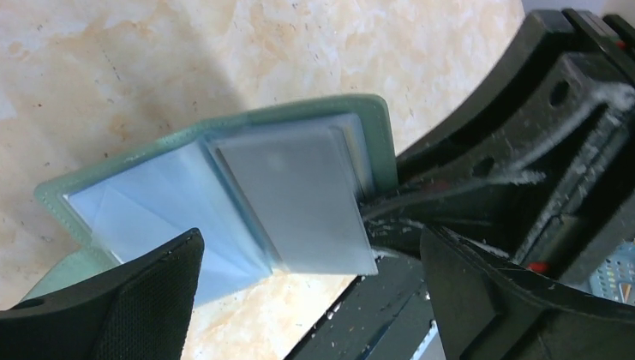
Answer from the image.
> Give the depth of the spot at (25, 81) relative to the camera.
19.0 cm.
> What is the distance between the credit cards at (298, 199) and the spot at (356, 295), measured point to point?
19.6 cm.
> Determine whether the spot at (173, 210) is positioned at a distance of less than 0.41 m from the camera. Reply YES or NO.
YES.
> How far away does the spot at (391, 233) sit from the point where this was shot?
17.1 cm.
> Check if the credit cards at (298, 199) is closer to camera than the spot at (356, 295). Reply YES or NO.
YES.
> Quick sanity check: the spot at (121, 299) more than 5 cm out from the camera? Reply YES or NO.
YES.
